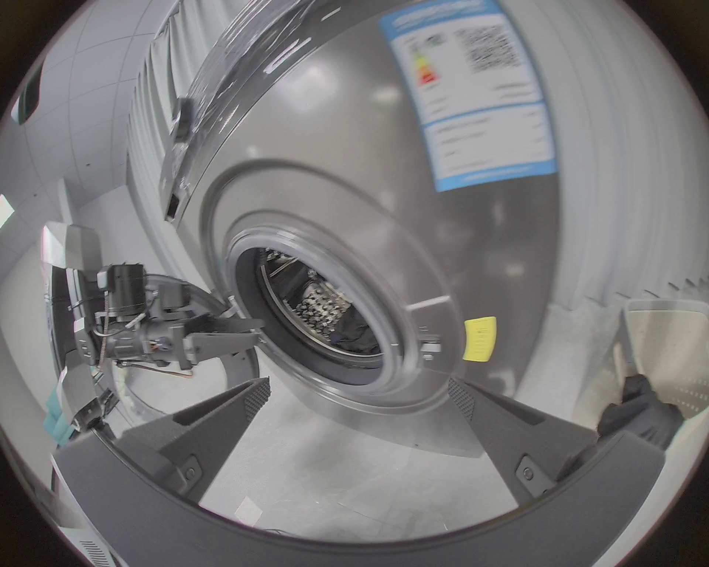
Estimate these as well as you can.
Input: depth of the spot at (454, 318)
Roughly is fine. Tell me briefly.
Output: From the viewpoint of this photo, the spot at (454, 318) is 14 centimeters away.
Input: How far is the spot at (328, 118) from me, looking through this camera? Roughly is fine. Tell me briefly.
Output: The range from the camera to the spot at (328, 118) is 10 centimeters.
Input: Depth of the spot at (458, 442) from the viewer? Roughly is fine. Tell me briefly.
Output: In camera coordinates, the spot at (458, 442) has a depth of 28 centimeters.
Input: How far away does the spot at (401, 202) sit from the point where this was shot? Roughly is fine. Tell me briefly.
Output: The camera is separated from the spot at (401, 202) by 11 centimeters.
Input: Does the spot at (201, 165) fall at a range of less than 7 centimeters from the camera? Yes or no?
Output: No
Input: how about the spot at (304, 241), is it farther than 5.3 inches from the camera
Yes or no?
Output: Yes
